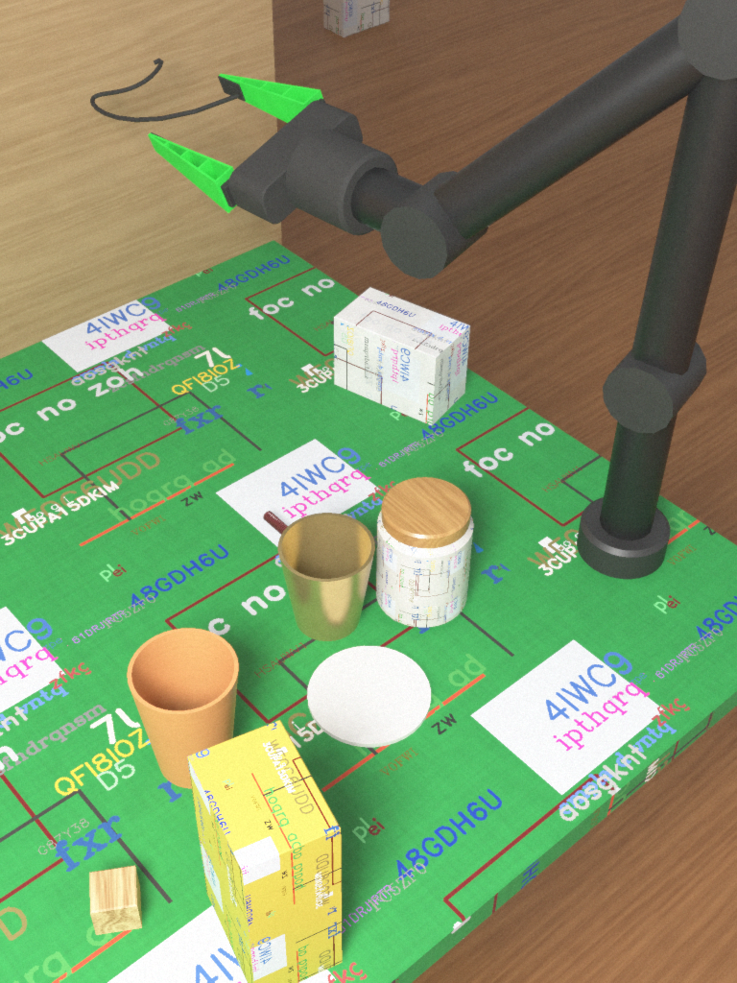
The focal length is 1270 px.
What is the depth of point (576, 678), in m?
1.030
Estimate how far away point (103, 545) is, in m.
1.135
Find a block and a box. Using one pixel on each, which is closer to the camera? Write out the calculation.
Block: at (115, 899), depth ≈ 84.8 cm
Box: at (269, 855), depth ≈ 72.6 cm
Depths: 72.6 < 84.8
Closer: box
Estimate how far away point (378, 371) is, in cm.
126.1
